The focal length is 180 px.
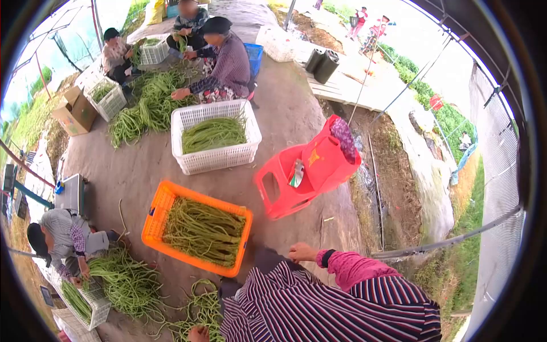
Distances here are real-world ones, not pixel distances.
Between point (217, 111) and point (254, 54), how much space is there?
0.874 metres

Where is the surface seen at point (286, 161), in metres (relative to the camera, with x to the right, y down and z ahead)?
(0.125, -0.027, 0.942)

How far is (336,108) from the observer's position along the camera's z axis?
2733mm

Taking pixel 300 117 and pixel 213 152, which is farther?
pixel 300 117

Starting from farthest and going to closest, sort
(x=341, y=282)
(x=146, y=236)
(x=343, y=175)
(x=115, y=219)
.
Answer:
(x=115, y=219) → (x=146, y=236) → (x=343, y=175) → (x=341, y=282)

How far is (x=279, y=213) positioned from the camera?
1175mm

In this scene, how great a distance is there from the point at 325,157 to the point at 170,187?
3.010 ft

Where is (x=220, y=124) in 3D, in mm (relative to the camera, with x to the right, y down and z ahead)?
(-340, -340, 1338)

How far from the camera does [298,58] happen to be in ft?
7.222

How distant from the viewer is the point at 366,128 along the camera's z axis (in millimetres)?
2599

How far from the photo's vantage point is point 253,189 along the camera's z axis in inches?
52.65

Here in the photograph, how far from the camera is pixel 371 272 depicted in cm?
24.7

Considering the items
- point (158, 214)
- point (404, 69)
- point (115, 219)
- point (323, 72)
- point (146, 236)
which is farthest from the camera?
point (404, 69)

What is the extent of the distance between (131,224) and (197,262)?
694 millimetres

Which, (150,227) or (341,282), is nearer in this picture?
(341,282)

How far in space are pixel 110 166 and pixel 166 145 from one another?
638 mm

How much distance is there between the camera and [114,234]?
93.7 cm

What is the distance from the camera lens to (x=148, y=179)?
1242 mm

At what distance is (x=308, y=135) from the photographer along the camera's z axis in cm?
168.5

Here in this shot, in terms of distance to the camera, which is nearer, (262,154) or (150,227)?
(150,227)

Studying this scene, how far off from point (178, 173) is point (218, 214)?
0.517 m

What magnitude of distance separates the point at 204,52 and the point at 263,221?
1.468 metres

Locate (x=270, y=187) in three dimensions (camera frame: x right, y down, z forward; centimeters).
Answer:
(5.5, 16.0, 138.0)
